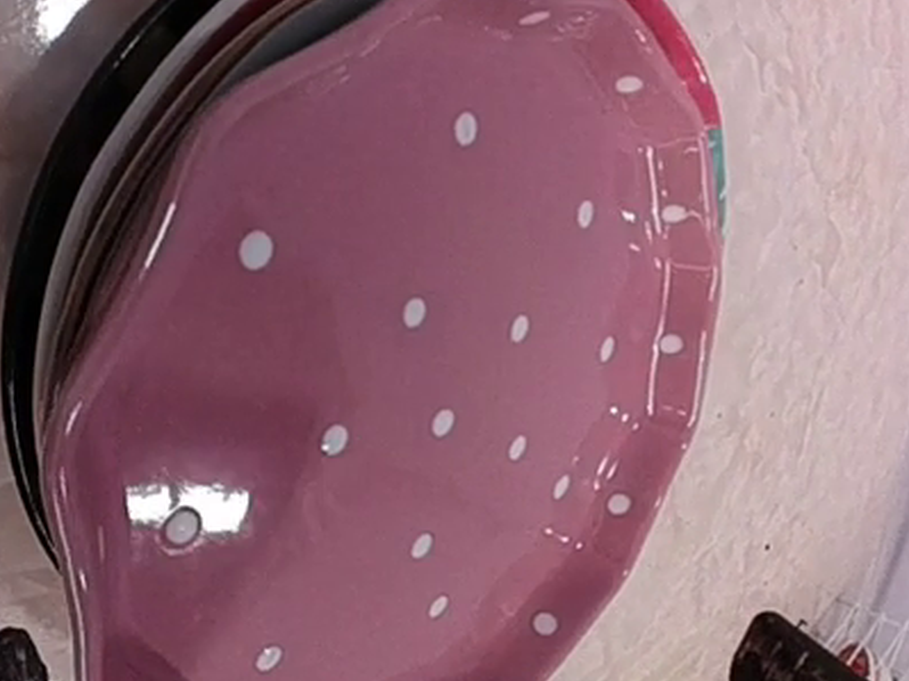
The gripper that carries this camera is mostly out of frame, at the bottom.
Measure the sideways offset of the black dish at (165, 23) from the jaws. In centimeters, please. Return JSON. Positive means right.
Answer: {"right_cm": -3.9}
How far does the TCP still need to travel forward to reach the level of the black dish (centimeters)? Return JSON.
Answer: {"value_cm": 7.8}
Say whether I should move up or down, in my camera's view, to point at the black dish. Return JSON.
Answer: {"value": "up"}
